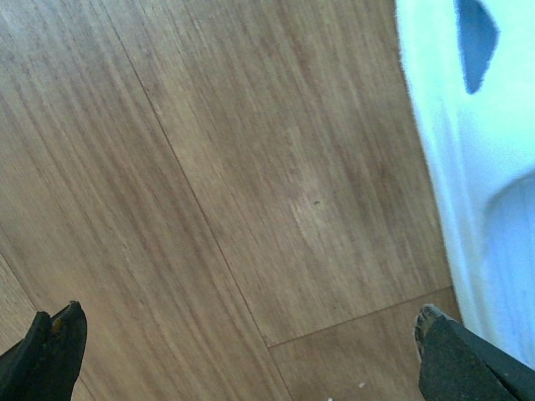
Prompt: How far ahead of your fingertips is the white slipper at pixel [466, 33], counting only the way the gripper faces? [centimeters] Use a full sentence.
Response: For the fingertips to be even with the white slipper at pixel [466, 33], the arm must advance 5.5 centimeters.

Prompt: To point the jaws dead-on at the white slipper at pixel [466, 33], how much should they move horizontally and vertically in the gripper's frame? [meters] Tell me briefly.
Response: You'd move 0.067 meters right and 0.061 meters up.

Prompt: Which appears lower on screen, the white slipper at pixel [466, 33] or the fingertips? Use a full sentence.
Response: In the photo, the fingertips appear lower than the white slipper at pixel [466, 33].

